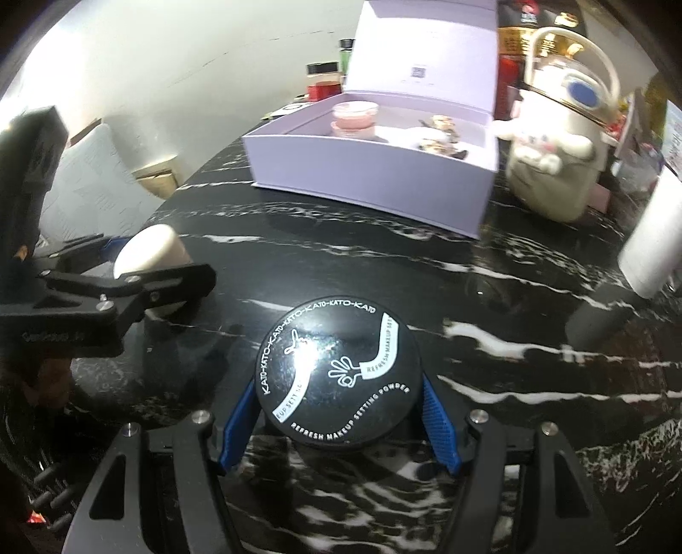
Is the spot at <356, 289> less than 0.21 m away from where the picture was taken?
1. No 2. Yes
2. Yes
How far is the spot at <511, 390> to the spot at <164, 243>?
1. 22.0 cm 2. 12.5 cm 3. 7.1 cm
1. 22.0 cm
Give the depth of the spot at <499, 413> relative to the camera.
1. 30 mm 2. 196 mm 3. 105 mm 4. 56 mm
3. 105 mm
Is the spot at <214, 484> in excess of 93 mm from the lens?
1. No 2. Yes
1. No
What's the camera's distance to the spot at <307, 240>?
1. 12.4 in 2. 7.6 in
2. 7.6 in
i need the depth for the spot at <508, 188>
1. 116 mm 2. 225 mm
2. 225 mm
